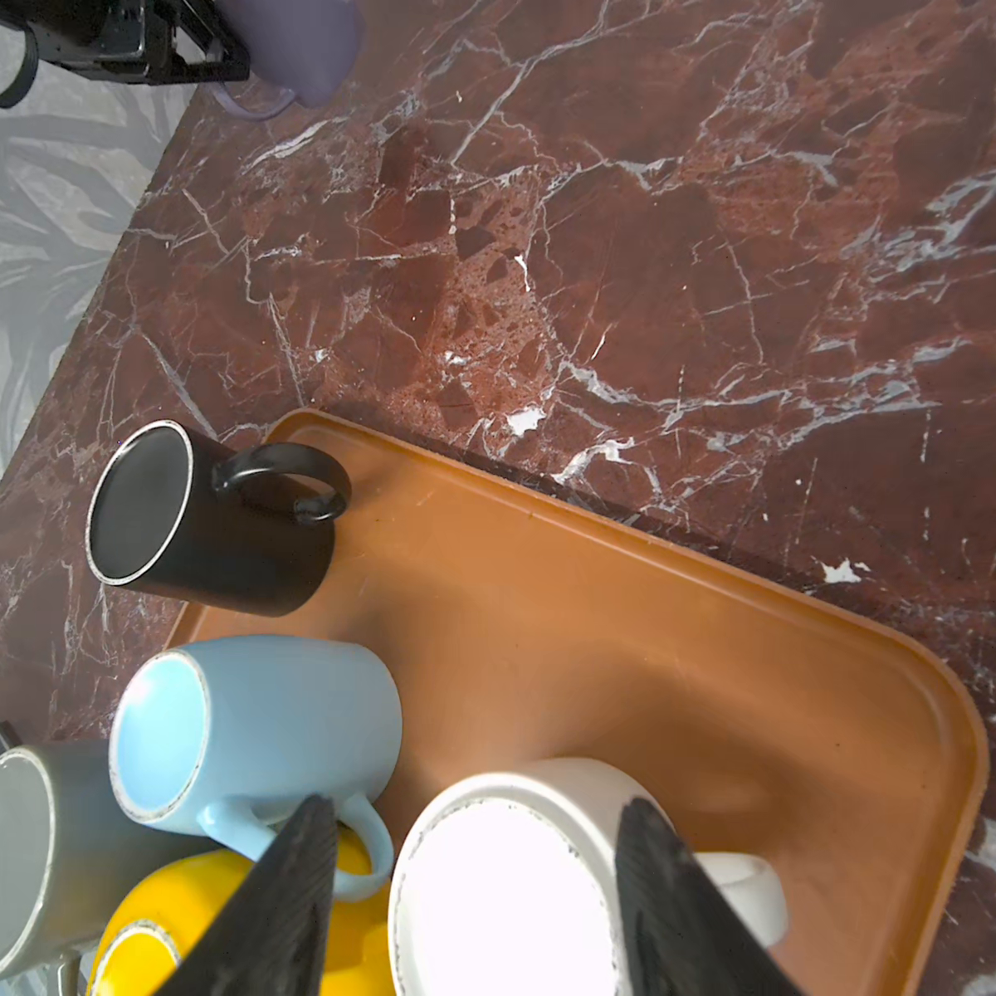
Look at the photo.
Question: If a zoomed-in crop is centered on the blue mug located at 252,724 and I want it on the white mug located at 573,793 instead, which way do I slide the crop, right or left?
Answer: right

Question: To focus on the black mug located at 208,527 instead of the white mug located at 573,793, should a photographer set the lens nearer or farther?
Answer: farther

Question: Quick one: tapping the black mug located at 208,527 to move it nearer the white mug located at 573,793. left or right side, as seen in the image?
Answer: left

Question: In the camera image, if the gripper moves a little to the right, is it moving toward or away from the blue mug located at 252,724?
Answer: away from

